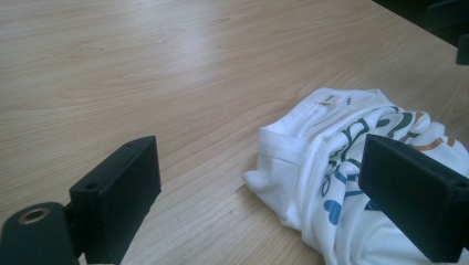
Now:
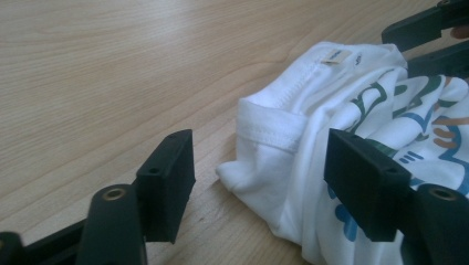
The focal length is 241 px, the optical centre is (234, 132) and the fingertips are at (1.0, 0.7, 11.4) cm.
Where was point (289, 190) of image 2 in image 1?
[294, 191]
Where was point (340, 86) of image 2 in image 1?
[336, 120]
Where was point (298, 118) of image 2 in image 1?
[300, 142]
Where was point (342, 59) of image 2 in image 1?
[334, 101]
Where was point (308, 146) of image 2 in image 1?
[308, 162]
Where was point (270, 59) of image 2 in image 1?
[283, 98]
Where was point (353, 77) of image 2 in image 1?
[348, 113]
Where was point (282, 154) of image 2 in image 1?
[288, 165]
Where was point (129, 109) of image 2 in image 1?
[181, 133]
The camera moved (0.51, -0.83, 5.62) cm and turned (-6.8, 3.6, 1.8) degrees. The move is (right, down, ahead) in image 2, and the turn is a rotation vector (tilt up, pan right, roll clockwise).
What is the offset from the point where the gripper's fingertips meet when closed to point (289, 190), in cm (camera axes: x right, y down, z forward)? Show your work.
In image 1: (294, 191)
Lens distortion: small
With the camera's turn undone = (294, 191) rotated by (6.8, -3.6, -1.8) degrees = (278, 159)
Shift in y = 159 - 190 = -31 px
Pixels from centre = 159 - 132 = 27 px
Depth = (focal length * move down - pixels from centre * move ahead) / shift = (241 * (-0.83) - 27 * 5.62) / (-31) = (-200.03 - 151.74) / (-31) = -351.77 / (-31) = 11.3 cm
Right of the camera = (x - centre x) * depth / focal length = (289 - 234) * 11.3 / 241 = 2.6 cm
Down from the camera = (y - centre y) * depth / focal length = (190 - 132) * 11.3 / 241 = 2.7 cm
Offset = (right, down, depth) - fingertips = (2.6, 2.7, 11.3) - (1.0, 0.7, 11.4) = (1.6, 2.0, -0.1) cm
Would the fingertips close on that exact spot? no
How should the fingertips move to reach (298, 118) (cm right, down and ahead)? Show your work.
In image 1: (300, 142)
Lens distortion: small
With the camera's turn undone = (300, 142) rotated by (6.8, -3.6, -1.8) degrees = (284, 112)
Shift in x = 284 - 298 = -14 px
Pixels from centre = 284 - 234 = 50 px
Depth = (focal length * move right - pixels from centre * move ahead) / shift = (241 * 0.51 - 50 * 5.62) / (-14) = (122.91 - 281) / (-14) = -158.09 / (-14) = 11.3 cm
Right of the camera = (x - centre x) * depth / focal length = (298 - 234) * 11.3 / 241 = 3.0 cm
Down from the camera = (y - centre y) * depth / focal length = (118 - 132) * 11.3 / 241 = -0.7 cm
Offset = (right, down, depth) - fingertips = (3.0, -0.7, 11.3) - (1.0, 0.7, 11.4) = (2.0, -1.4, -0.1) cm
Would the fingertips close on that exact spot? maybe
